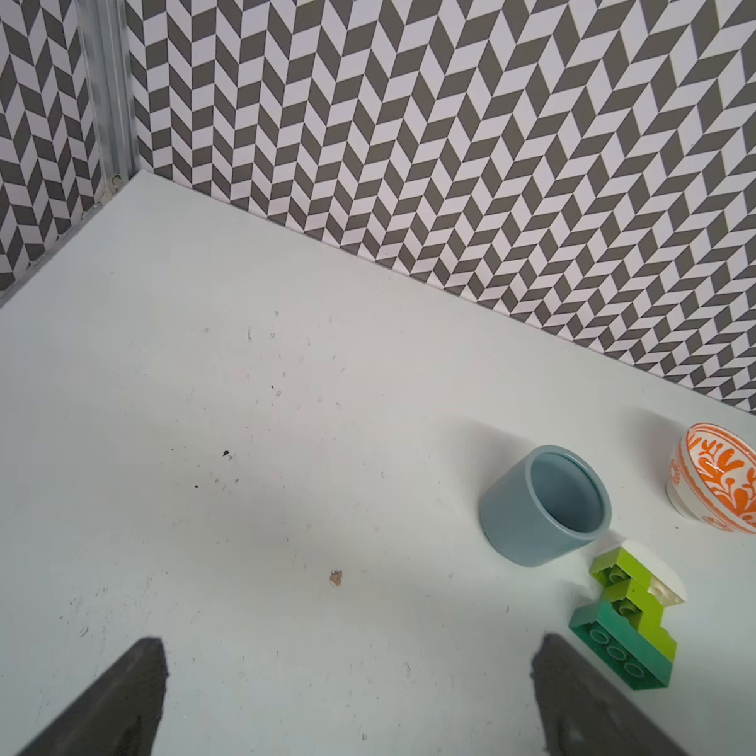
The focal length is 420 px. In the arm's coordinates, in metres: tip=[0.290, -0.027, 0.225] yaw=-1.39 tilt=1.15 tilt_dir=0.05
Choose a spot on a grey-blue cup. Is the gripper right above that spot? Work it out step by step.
Grey-blue cup: pixel (537, 528)
Where the gripper would land: (231, 715)
Gap right in the image ≈ 0.208 m
Gap up in the image ≈ 0.109 m
Image right, in the arm's axes = (cos(yaw), sin(yaw)) = (cos(-1.39), sin(-1.39)) = (0.180, -0.984)
Image up, in the arm's axes = (-sin(yaw), cos(yaw)) = (0.984, 0.180)
Move = gap right * image right + gap up * image up = 0.208 * (0.180, -0.984) + 0.109 * (0.984, 0.180) = (0.145, -0.185) m
Target = tip + move = (0.290, -0.027) + (0.145, -0.185) = (0.435, -0.212) m
Length of the move = sqrt(0.145^2 + (-0.185)^2) = 0.235 m
Lined up (within 0.02 m)? 0.235 >= 0.02, so no
